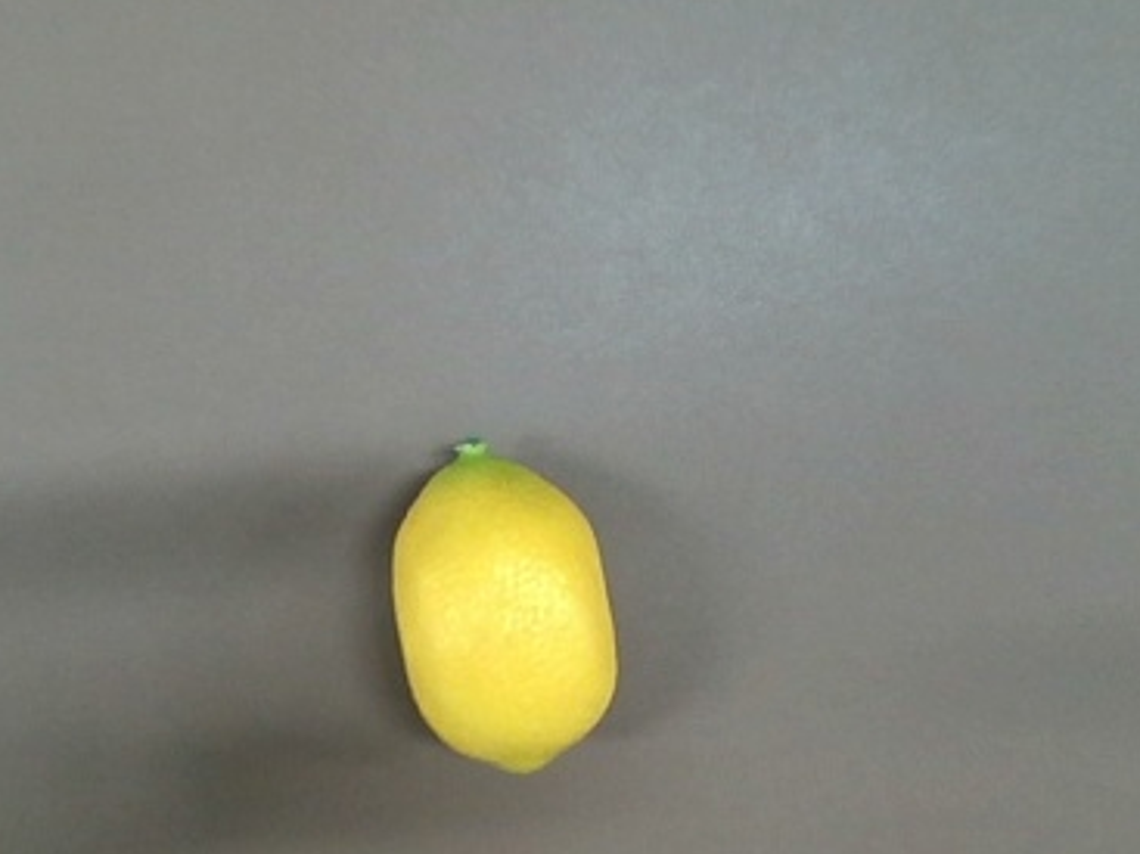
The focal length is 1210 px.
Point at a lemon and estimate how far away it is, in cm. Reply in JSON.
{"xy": [501, 607], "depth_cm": 30.8}
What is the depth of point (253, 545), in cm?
36.3
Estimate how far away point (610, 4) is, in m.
0.336
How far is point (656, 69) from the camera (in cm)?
33.8
